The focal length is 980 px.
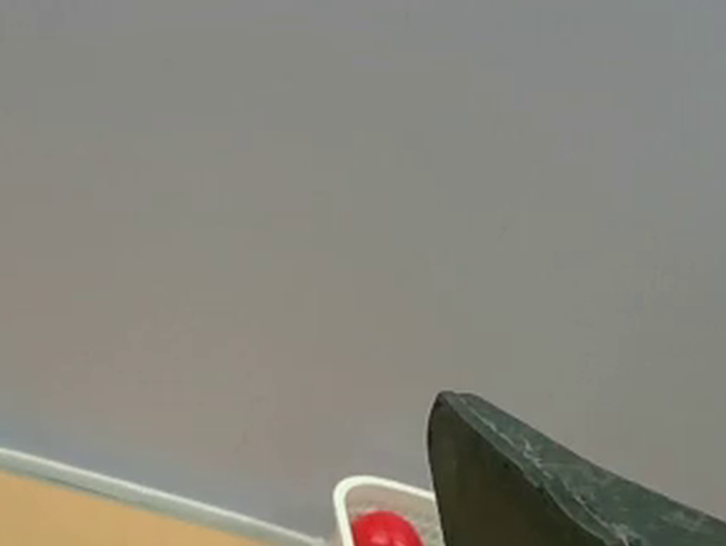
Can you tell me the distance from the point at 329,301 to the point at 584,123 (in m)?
0.244

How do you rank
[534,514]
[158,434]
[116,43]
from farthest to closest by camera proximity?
1. [158,434]
2. [116,43]
3. [534,514]

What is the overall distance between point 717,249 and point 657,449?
19.8cm

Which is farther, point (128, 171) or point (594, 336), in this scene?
point (594, 336)

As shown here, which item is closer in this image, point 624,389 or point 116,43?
point 116,43

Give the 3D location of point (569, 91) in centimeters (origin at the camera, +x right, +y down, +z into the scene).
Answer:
(15.6, -13.9, 79.6)

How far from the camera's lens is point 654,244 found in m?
0.868

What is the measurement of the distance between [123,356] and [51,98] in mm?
220

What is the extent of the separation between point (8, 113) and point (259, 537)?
422mm

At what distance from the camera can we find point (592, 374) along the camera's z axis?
906mm

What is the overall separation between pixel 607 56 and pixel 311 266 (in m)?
0.277

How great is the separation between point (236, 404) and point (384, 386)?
129 millimetres

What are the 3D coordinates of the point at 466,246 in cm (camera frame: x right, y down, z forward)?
(8.2, -2.1, 82.7)

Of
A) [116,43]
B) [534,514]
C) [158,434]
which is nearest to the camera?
[534,514]

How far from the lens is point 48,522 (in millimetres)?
720

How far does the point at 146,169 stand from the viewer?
0.736 m

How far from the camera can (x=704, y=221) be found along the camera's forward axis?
0.872 m

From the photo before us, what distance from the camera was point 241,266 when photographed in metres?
0.785

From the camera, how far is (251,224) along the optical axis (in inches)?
30.47

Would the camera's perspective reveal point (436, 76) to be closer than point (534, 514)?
No

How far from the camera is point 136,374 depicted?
2.622ft

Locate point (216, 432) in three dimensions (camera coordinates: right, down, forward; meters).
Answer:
(-0.127, 0.138, 0.839)

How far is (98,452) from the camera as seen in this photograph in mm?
818
